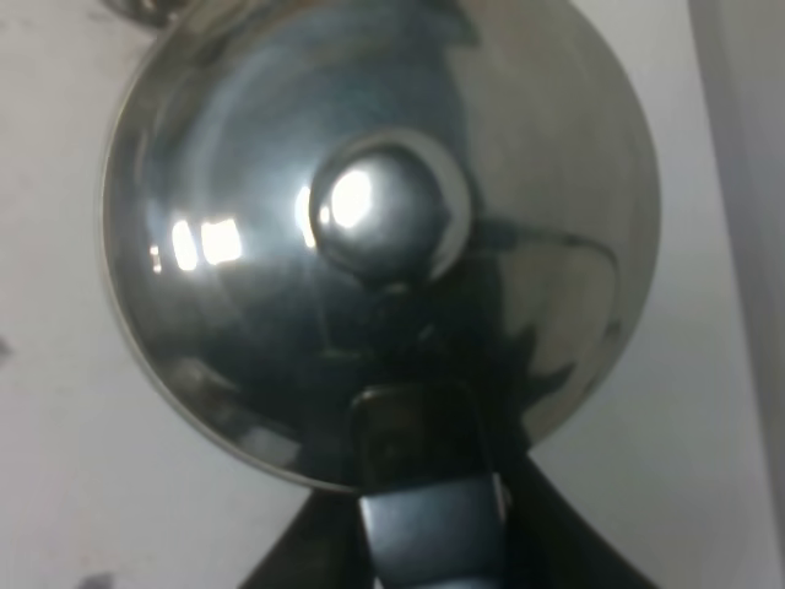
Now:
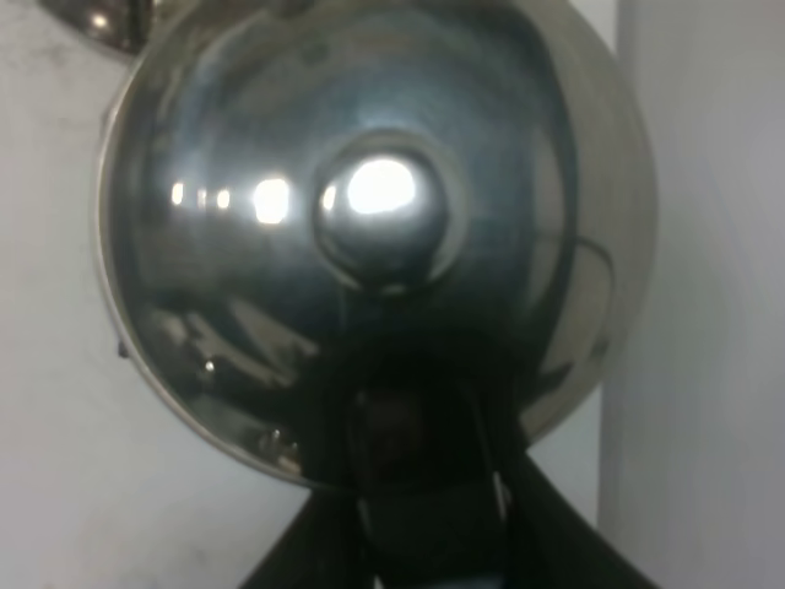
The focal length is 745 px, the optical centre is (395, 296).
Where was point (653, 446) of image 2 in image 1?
out of view
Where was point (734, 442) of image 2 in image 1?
out of view
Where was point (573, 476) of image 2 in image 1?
[722, 342]
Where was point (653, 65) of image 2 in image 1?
out of view
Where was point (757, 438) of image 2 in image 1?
out of view
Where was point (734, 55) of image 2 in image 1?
out of view
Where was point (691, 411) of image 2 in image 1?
out of view
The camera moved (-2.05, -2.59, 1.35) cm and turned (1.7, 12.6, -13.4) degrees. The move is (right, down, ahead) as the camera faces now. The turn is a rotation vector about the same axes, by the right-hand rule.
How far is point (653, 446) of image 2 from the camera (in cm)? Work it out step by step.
Match in image 1: out of view, so can't triangulate
Estimated depth ≈ 35.6 cm
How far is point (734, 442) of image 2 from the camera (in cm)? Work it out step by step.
Match in image 1: out of view, so can't triangulate
Estimated depth ≈ 32.9 cm
